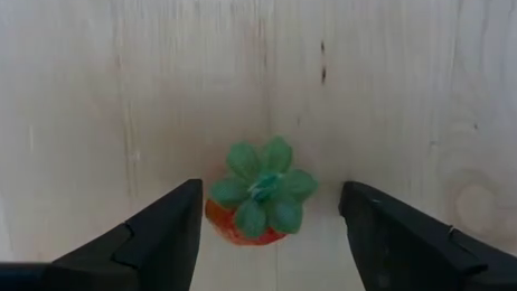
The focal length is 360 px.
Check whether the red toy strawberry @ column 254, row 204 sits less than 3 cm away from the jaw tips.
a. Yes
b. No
a
